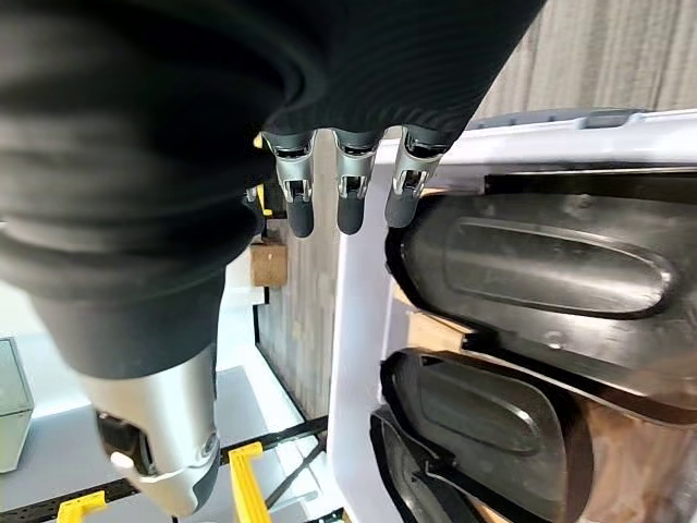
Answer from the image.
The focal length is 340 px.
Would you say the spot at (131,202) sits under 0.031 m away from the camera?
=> no
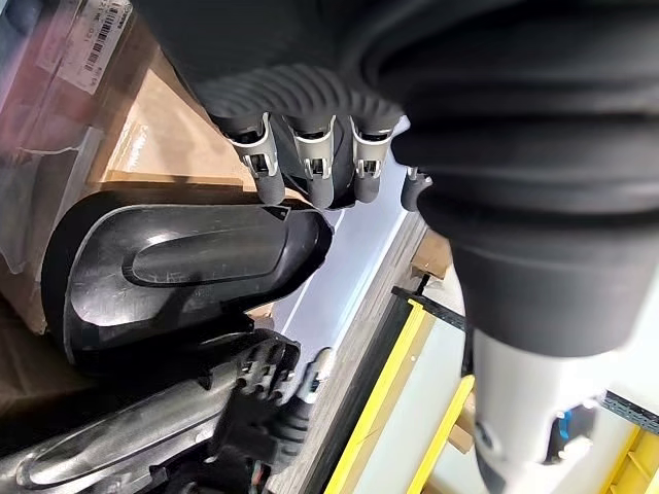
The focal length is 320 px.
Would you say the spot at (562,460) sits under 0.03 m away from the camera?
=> no
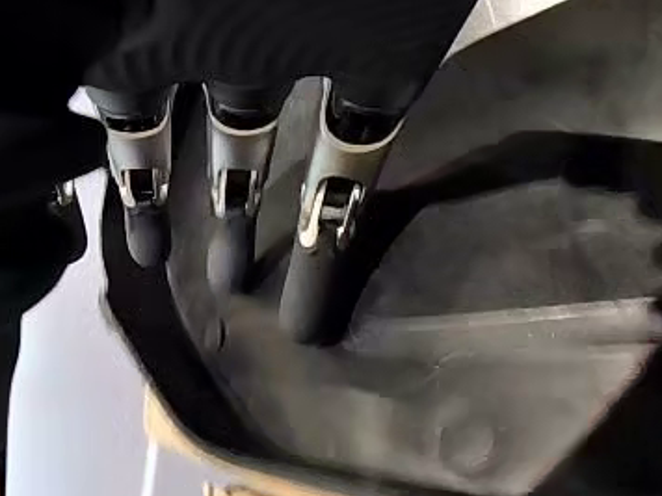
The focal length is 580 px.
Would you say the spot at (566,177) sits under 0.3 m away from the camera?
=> yes
